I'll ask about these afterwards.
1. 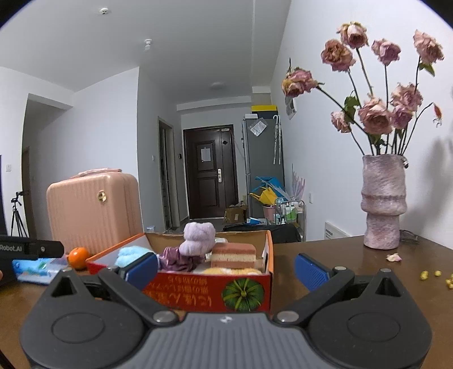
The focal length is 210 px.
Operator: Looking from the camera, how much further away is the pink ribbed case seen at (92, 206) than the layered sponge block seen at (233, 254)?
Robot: 15.4 cm
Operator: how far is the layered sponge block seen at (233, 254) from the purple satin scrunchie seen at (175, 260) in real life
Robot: 10.8 cm
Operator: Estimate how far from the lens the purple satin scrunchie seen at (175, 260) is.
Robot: 35.4 cm
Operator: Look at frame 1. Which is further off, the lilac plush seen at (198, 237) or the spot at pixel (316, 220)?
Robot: the spot at pixel (316, 220)
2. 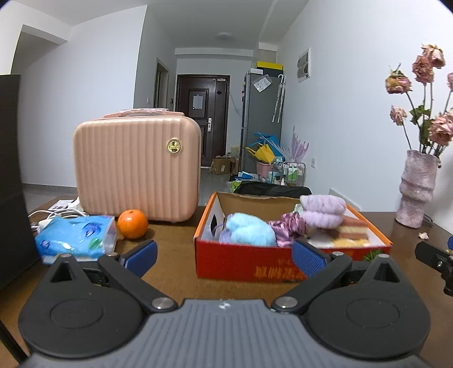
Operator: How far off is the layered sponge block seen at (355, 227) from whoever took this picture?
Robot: 31.6 cm
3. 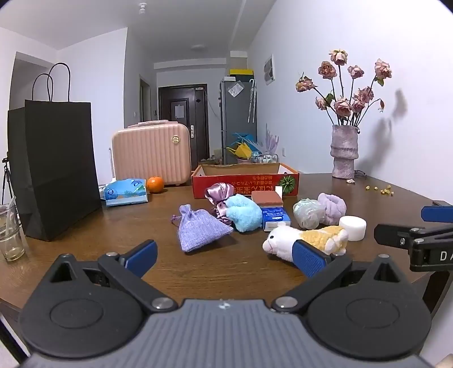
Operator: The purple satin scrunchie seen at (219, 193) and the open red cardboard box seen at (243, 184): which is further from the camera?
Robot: the open red cardboard box
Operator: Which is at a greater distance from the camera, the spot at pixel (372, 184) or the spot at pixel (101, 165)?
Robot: the spot at pixel (101, 165)
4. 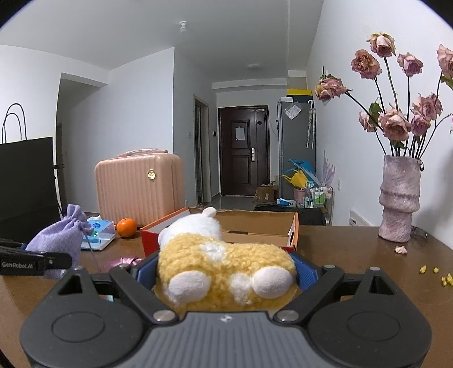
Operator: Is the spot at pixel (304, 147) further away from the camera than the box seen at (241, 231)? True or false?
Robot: true
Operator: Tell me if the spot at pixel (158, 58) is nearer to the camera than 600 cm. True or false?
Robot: true
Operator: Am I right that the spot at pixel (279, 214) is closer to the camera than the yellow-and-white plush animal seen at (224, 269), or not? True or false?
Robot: false
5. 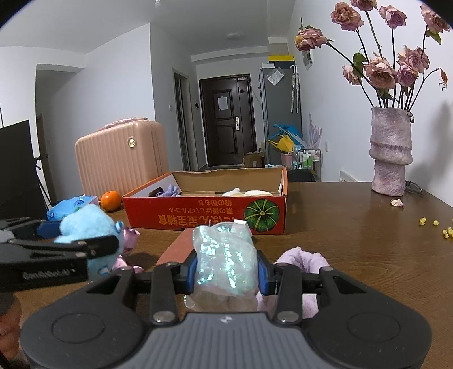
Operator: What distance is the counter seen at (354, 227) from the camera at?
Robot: 33.8 cm
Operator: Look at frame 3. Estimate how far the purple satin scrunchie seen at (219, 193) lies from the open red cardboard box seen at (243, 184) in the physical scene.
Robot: 17.3 cm
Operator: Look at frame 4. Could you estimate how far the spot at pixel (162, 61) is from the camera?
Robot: 250.6 cm
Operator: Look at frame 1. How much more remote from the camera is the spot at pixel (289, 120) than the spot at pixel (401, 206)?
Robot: 193.0 cm
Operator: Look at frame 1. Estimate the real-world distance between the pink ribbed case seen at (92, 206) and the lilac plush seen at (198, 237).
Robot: 35.4 cm
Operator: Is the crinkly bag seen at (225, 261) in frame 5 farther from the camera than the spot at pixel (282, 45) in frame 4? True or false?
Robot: false
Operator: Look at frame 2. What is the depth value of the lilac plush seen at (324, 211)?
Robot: 31.1 cm
